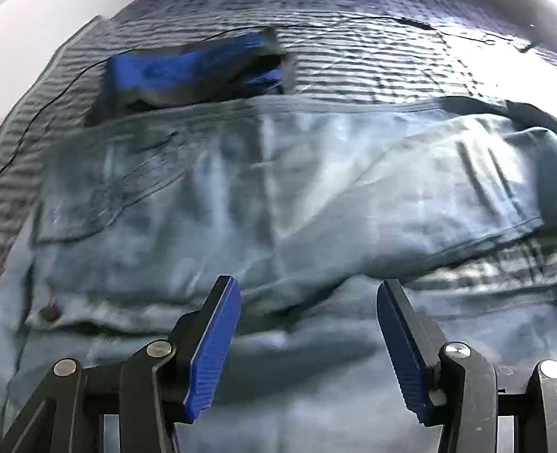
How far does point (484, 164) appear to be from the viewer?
0.316m

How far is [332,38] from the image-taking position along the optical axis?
50.9 centimetres

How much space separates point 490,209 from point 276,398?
26.6 cm

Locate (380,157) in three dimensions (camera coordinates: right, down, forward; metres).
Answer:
(0.103, -0.069, 0.323)

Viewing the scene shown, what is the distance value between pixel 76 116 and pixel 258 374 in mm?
417

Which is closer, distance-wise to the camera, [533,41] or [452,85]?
[452,85]

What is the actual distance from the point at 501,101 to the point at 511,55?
0.280m

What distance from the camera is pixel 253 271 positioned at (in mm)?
261

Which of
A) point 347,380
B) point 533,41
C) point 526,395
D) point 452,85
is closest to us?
point 526,395

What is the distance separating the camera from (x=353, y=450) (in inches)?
7.51

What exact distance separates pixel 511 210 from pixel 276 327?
0.266 metres

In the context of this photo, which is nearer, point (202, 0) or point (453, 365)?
point (453, 365)

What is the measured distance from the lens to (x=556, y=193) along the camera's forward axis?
282 millimetres

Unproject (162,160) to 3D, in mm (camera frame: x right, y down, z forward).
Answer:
(-120, -64, 325)

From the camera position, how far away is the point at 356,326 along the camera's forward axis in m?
0.240

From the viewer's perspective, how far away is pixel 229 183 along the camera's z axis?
0.312 metres

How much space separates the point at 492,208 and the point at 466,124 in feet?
0.392

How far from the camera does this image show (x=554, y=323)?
226 mm

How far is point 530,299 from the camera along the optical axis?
0.243m

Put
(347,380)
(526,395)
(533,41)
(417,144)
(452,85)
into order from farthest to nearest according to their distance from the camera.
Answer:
(533,41)
(452,85)
(417,144)
(347,380)
(526,395)

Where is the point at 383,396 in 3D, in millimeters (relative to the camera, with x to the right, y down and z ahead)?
(72, 124, 211)

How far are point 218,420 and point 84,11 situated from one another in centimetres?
85.9

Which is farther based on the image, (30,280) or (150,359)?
(30,280)
